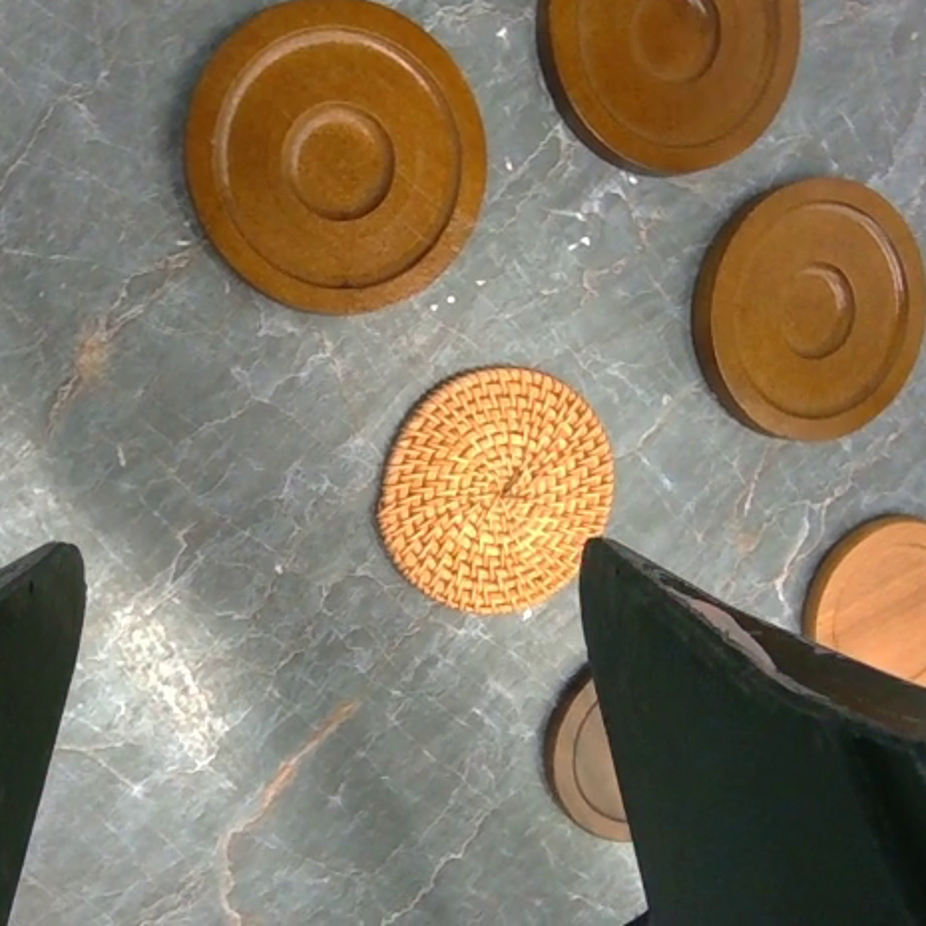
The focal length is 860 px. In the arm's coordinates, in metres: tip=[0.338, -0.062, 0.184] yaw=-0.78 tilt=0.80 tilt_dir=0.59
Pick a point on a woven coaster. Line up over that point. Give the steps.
Woven coaster: at (496, 476)
Spot straight below the gripper: (236, 456)
Offset right in the image: about 0.101 m
Offset up in the image: about -0.011 m
Image right, in the arm's axes = (cos(yaw), sin(yaw)) = (cos(-0.78), sin(-0.78)) = (0.711, -0.703)
Image up, in the arm's axes = (-sin(yaw), cos(yaw)) = (0.703, 0.711)
Move = offset right * image right + offset up * image up = 0.101 * (0.711, -0.703) + (-0.011) * (0.703, 0.711) = (0.064, -0.079) m
New position = tip + move = (0.338, -0.062) + (0.064, -0.079) = (0.402, -0.141) m
Length of the move = sqrt(0.064^2 + (-0.079)^2) = 0.102 m
Lined up to begin with (within 0.02 m)? 0.102 >= 0.02, so no
